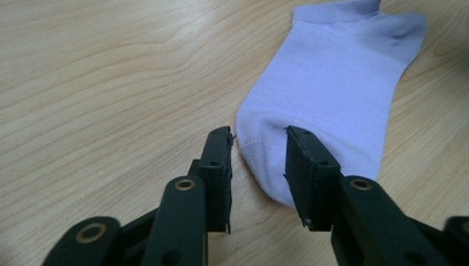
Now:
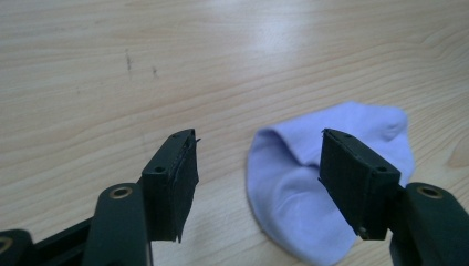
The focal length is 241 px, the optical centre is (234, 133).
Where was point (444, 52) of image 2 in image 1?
[196, 54]
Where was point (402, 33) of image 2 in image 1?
[140, 28]
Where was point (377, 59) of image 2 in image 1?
[62, 90]
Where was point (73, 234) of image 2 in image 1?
on the gripper
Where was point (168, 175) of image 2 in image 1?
on the gripper
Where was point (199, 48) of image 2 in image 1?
out of view
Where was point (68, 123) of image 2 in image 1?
out of view
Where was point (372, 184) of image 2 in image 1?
on the gripper
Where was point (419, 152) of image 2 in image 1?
out of view
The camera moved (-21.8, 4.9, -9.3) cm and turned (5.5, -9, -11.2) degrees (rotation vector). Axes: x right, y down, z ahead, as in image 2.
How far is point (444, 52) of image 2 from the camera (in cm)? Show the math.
In image 1: (196, 54)
Lens distortion: small
Without the rotation = (196, 54) rotated by (-5.5, 9, 11.2) degrees = (248, 77)
Shift in x = 248 - 444 = -196 px
Pixels from centre = 248 - 234 = 14 px
Depth = (focal length · move right - pixels from centre · move ahead) / shift = (241 · (-21.8) - 14 · (-9.3)) / (-196) = (-5253.8 - (-130.2)) / (-196) = -5123.6 / (-196) = 26.1 cm
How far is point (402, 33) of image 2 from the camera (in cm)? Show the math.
In image 1: (140, 28)
Lens distortion: small
Without the rotation = (140, 28) rotated by (-5.5, 9, 11.2) degrees = (202, 47)
Shift in x = 202 - 402 = -200 px
Pixels from centre = 202 - 234 = -32 px
Depth = (focal length · move right - pixels from centre · move ahead) / shift = (241 · (-21.8) - (-32) · (-9.3)) / (-200) = (-5253.8 - 297.6) / (-200) = -5551.4 / (-200) = 27.8 cm
